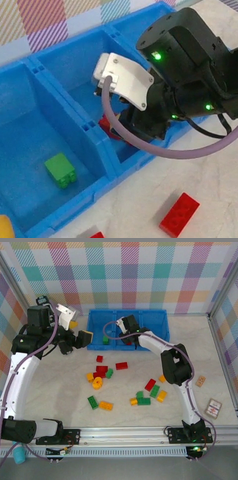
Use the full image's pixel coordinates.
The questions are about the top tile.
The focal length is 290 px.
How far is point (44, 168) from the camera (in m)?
0.47
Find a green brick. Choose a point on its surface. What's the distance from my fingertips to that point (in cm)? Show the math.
Where the fingertips would meet: at (157, 230), depth ≈ 9.3 cm
Green brick: at (60, 169), depth ≈ 44.0 cm
Ahead = object depth - fingertip depth = 44.0 - 9.3 = 34.7 cm
Right of the fingertips ≈ -14.4 cm
Down from the fingertips ≈ 3.8 cm
Total distance = sqrt(ahead^2 + right^2 + down^2) = sqrt(34.7^2 + (-14.4)^2 + 3.8^2) = 37.8 cm
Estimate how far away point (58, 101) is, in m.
0.42
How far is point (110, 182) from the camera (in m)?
0.42
